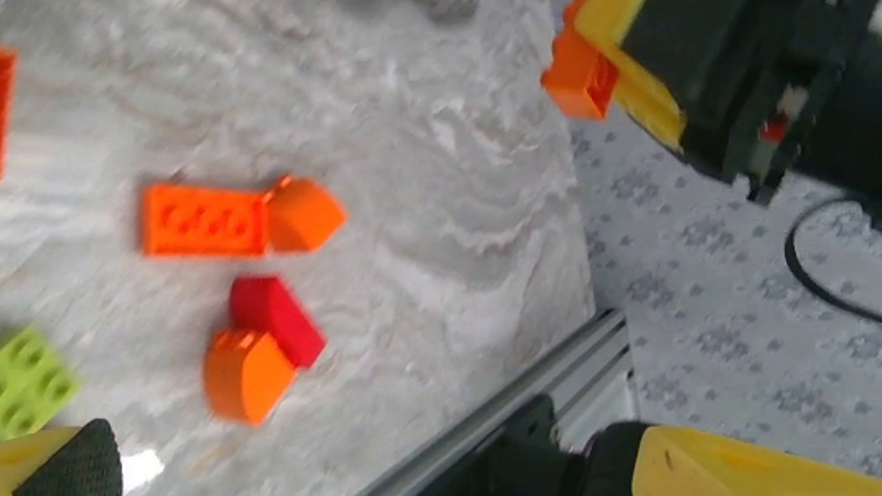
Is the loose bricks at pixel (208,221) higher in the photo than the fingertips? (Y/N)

Y.

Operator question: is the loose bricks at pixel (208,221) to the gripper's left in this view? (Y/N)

Y

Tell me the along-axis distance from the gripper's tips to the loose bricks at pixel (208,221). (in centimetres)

About 20.5 cm, forward only.

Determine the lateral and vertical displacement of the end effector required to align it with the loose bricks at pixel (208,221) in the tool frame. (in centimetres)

Go 7.6 cm to the left and 6.0 cm down.

